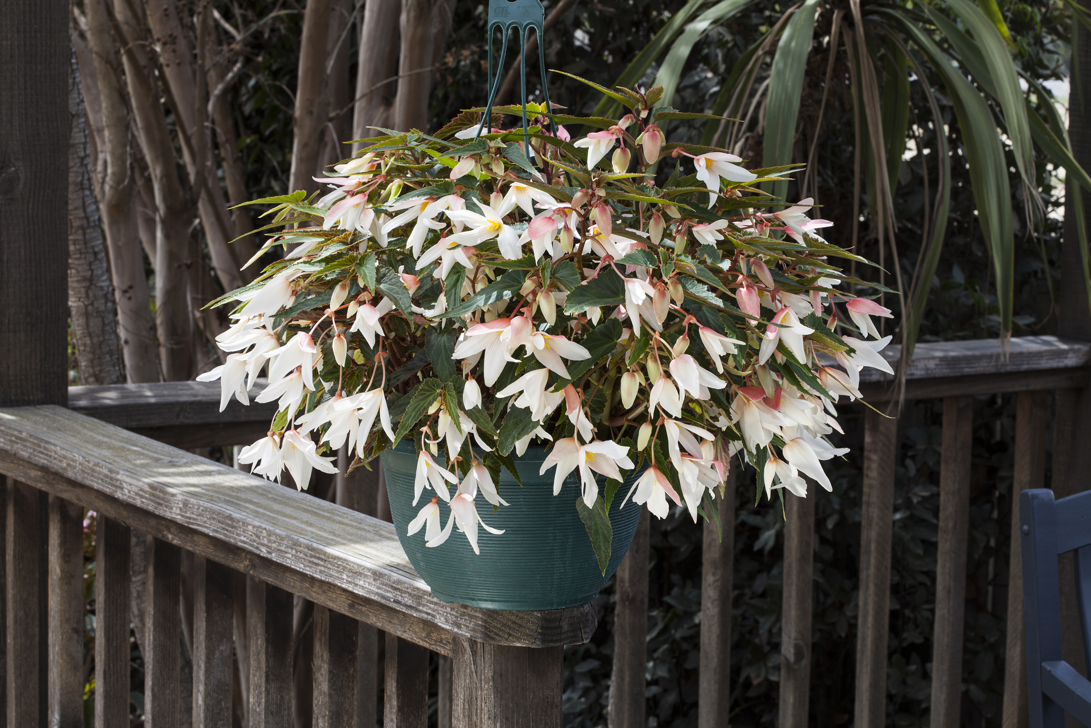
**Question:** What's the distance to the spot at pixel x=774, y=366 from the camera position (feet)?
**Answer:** It's roughly 4.6 ft from the lens.

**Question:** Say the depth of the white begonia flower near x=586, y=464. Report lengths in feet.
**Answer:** It's about 4.2 ft away.

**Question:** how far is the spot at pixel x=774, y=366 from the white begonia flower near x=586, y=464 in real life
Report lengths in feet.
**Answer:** Best guess: 0.7 ft.

